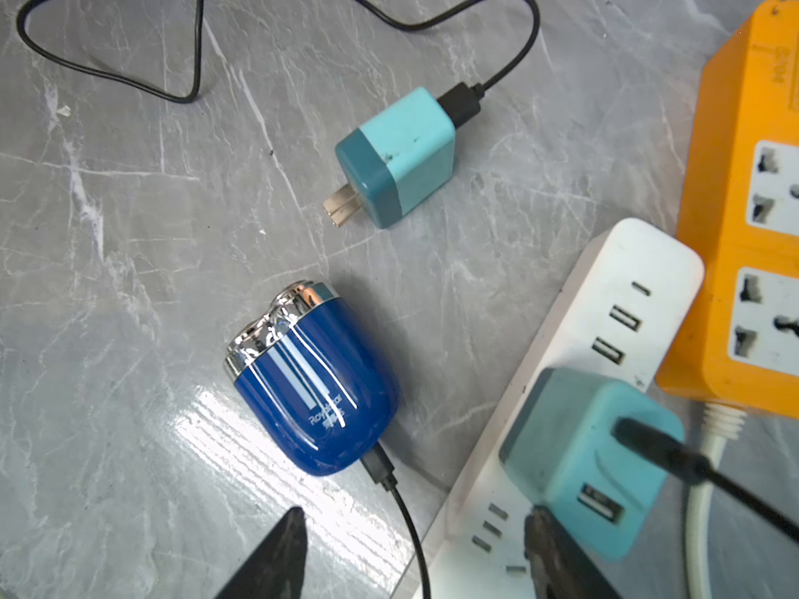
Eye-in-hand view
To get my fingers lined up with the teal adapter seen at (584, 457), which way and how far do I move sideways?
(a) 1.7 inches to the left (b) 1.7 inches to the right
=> b
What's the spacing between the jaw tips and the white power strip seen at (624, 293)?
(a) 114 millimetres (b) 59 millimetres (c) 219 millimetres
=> a
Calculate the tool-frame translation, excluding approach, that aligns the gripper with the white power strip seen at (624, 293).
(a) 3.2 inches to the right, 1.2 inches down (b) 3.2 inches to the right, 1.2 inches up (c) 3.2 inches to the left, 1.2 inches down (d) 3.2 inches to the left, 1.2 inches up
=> b
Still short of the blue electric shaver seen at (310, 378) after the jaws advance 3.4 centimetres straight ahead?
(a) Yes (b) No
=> a
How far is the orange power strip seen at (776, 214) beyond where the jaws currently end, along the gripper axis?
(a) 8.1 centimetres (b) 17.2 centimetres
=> a
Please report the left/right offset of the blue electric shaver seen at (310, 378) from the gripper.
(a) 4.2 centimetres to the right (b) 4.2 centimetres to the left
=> b
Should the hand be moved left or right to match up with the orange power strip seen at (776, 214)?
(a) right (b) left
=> a
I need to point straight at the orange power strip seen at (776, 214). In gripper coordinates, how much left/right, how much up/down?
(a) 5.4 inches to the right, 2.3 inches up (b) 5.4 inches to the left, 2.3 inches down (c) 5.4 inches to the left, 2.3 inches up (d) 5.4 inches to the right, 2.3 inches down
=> a
